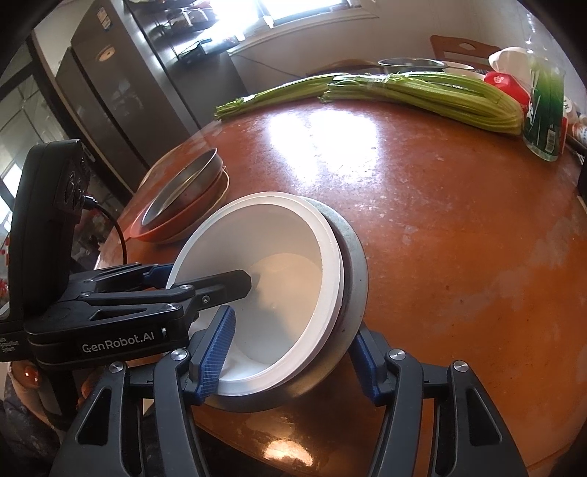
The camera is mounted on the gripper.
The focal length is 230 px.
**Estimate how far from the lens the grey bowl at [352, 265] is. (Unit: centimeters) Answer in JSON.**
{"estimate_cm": 10.2}

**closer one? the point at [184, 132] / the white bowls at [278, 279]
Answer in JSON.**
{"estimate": "white bowls at [278, 279]"}

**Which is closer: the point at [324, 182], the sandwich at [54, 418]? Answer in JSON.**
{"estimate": null}

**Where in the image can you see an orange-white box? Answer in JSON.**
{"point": null}

